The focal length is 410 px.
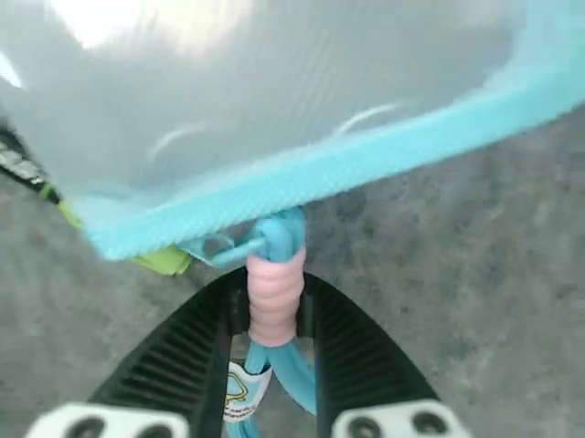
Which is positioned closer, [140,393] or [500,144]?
[140,393]

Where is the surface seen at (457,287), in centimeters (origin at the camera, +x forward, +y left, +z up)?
(15.0, -5.7, -2.5)

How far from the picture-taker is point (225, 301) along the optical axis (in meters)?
0.12

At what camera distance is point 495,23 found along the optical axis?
0.11m

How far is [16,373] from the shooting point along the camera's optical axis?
0.565 feet

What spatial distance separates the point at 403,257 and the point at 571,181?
5.8cm

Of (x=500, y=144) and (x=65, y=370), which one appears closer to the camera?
(x=500, y=144)

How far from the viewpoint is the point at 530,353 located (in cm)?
16.3

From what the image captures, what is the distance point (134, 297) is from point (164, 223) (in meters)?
0.06

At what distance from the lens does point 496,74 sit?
11.6cm

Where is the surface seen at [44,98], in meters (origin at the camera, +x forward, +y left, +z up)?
(0.121, 0.075, 0.036)

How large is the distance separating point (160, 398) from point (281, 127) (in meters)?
0.08

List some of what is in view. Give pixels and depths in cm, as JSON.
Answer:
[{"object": "green pen cap", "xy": [162, 261], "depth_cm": 13.2}]

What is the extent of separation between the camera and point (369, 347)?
99 mm

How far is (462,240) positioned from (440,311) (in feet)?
0.10

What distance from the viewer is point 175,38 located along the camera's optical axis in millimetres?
113

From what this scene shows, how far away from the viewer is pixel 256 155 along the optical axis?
12.8 centimetres

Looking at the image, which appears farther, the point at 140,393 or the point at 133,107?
the point at 133,107
